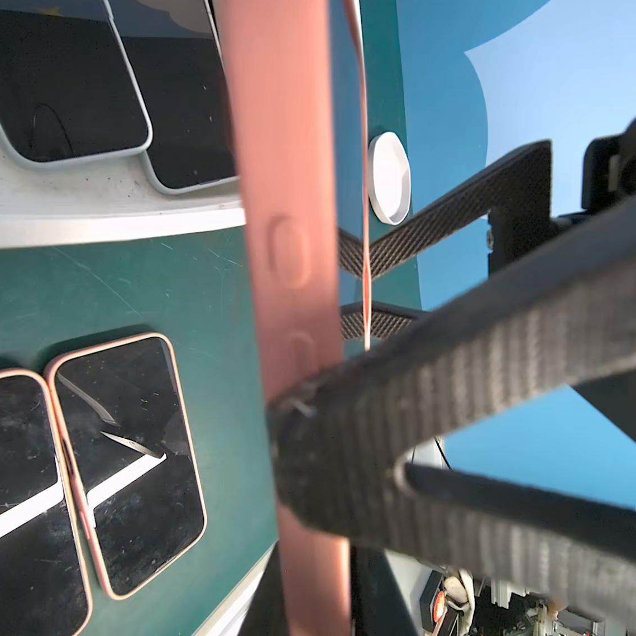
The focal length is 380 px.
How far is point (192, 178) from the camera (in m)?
0.248
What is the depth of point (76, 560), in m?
0.216
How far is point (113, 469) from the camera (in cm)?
23.2
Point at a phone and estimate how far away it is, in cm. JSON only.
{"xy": [115, 386], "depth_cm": 23.1}
